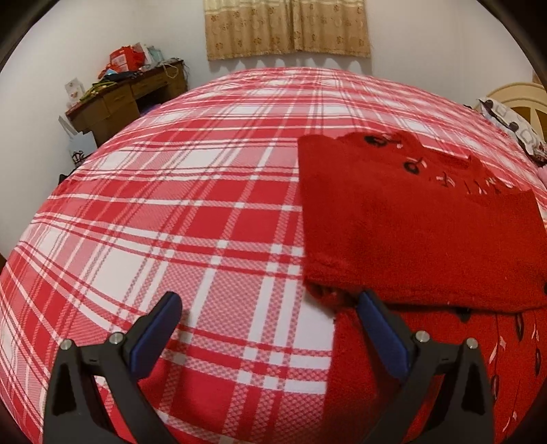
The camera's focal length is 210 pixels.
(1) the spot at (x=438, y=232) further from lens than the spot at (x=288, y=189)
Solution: no
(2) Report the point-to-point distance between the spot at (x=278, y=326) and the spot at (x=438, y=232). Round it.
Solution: ~12 centimeters
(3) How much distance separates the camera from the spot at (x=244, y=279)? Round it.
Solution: The spot at (x=244, y=279) sits about 12 centimeters away.
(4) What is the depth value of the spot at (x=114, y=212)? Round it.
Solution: That's 18 centimeters.
